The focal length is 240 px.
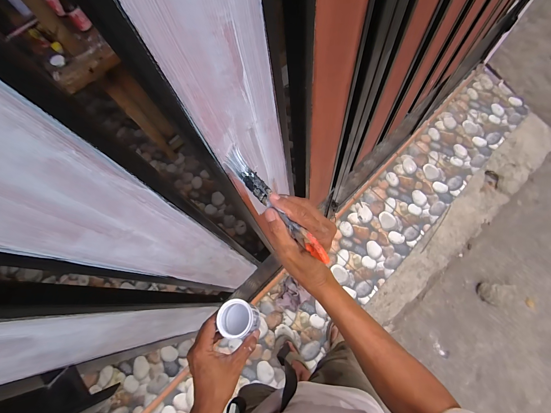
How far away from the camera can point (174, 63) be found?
179mm

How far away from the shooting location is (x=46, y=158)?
16.0 centimetres

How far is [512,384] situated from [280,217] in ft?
5.041

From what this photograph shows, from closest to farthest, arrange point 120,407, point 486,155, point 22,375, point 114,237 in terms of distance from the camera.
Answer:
point 114,237 < point 22,375 < point 120,407 < point 486,155

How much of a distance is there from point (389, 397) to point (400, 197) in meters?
1.255

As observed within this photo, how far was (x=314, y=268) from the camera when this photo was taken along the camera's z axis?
0.960 feet

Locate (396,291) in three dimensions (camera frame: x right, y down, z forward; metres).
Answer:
(0.621, 0.434, 1.251)

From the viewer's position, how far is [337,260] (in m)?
1.308

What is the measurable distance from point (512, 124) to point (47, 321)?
2.195 metres

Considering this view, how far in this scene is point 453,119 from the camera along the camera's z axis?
4.887 feet

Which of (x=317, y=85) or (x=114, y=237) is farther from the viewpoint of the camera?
(x=317, y=85)

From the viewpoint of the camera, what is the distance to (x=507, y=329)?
1.156 meters

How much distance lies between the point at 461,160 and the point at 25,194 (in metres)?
1.811

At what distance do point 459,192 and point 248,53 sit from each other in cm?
157.7

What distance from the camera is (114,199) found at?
21.9 centimetres

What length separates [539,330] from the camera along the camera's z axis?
3.999 ft

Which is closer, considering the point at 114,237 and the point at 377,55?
the point at 114,237

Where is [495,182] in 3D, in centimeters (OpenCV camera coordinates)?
(128.0, -14.1, 142.1)

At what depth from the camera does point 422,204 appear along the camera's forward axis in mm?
1359

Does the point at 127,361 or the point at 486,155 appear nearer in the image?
the point at 127,361

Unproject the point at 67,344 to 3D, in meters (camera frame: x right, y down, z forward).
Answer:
(-0.263, 0.174, 0.309)

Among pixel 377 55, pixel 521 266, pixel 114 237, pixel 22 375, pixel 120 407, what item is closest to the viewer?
pixel 114 237

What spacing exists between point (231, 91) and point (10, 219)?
0.640ft
